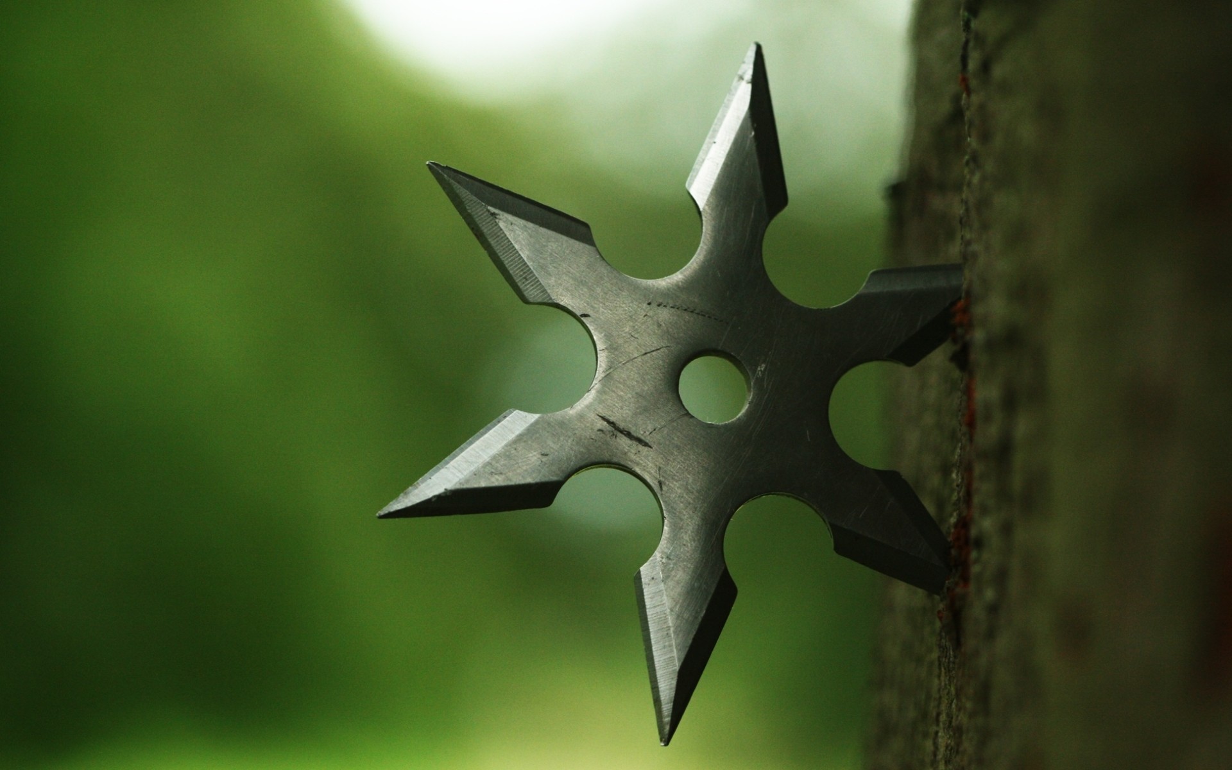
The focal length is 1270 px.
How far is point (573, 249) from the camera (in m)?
0.18
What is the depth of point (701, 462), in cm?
17.9
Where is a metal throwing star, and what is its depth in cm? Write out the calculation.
Pixel: (656, 409)
Endpoints: (665, 744), (754, 45)
Apparent span = √((754 - 665)² + (744 - 45)²) = 705 px
True span ≈ 10.0 cm
Distance from the camera = focal length × true span / apparent span = 1270 × 10.0 / 705 = 18.0 cm
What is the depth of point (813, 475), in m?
0.18
